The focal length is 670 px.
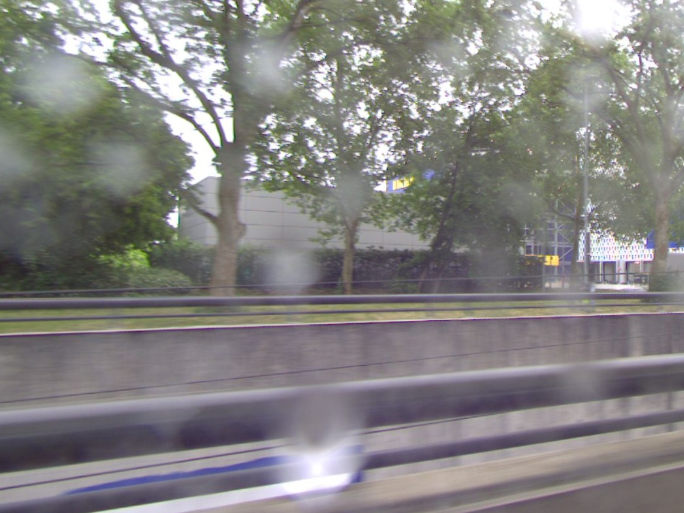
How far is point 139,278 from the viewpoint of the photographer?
39.2m

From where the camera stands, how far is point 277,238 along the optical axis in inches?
2018

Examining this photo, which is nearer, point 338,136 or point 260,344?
point 260,344

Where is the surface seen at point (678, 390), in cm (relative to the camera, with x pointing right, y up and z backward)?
(701, -269, -1317)

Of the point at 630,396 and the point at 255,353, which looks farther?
the point at 630,396

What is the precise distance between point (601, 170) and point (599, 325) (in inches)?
1530

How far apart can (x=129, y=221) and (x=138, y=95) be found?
10188mm

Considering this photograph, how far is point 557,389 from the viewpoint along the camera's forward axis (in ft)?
39.0

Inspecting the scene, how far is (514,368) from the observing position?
11.5 meters

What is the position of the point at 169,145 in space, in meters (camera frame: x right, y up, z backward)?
(-6.76, 4.26, -28.13)

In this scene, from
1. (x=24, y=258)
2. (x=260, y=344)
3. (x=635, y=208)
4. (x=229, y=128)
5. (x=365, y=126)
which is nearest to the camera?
(x=260, y=344)

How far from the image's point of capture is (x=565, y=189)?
159 feet

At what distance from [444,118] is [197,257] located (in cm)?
1670

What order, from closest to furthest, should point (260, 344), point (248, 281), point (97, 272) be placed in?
point (260, 344) < point (97, 272) < point (248, 281)

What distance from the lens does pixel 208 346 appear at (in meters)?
9.54

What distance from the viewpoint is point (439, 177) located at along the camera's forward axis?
4281cm

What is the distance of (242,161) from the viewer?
23.4m

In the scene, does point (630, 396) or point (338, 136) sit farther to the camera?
point (338, 136)

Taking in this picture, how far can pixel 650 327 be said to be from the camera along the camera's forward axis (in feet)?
42.2

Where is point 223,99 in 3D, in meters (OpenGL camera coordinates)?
(-3.49, 4.54, -21.02)

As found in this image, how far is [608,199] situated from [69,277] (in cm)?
3809

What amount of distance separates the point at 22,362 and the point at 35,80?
2552 cm

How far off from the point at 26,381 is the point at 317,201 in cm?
3595
